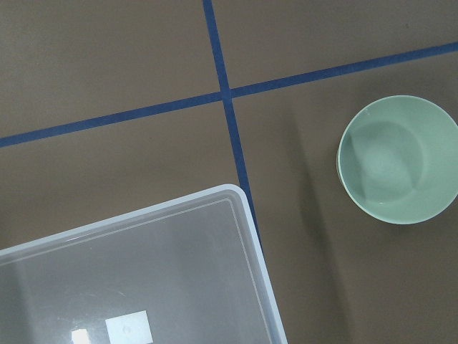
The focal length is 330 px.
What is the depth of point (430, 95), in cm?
35.3
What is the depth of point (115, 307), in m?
0.35
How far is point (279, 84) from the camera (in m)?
0.35
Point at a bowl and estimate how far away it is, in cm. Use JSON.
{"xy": [398, 160], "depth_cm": 35.0}
